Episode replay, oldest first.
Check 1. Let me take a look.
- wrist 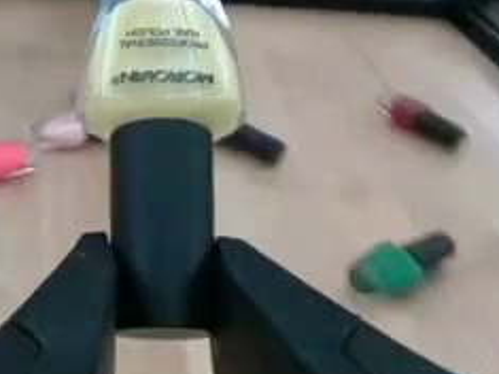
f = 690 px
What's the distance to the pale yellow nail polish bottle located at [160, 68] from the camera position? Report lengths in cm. about 10.7 cm
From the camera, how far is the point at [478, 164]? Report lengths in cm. about 49.7 cm
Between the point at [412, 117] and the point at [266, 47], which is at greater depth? the point at [266, 47]
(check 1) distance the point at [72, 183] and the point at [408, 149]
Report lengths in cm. about 23.2 cm
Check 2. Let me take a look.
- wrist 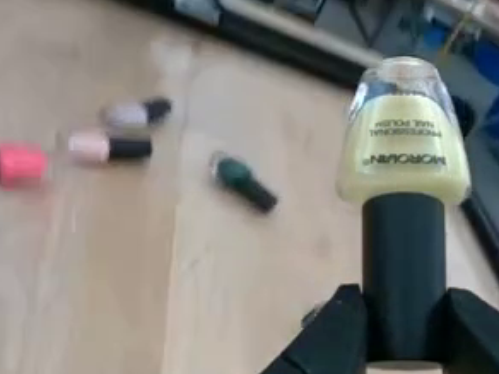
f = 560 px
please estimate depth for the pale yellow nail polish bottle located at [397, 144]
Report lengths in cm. about 10.6 cm
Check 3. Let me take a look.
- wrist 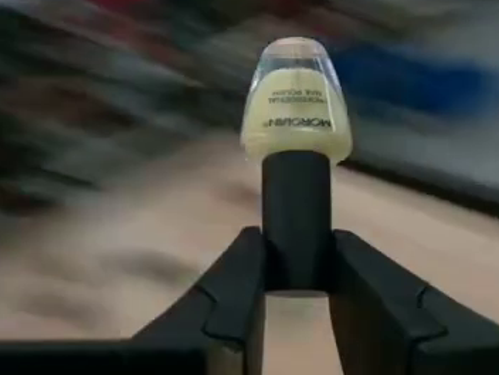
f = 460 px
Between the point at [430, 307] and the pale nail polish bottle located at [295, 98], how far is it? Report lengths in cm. about 6.0 cm
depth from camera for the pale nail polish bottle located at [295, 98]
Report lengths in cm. about 11.0 cm
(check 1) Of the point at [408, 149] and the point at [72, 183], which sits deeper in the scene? the point at [408, 149]
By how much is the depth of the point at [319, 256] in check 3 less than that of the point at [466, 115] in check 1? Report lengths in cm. 46.1 cm
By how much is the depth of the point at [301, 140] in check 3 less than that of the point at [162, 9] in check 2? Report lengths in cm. 53.8 cm
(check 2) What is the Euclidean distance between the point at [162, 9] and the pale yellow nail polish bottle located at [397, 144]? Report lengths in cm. about 58.2 cm
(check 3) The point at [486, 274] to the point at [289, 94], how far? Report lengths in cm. about 27.7 cm
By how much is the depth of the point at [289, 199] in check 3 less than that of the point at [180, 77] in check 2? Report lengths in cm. 45.6 cm
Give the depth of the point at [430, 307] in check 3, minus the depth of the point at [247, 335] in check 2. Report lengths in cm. -26.3 cm
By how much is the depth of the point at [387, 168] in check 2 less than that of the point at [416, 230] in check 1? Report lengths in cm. 31.5 cm
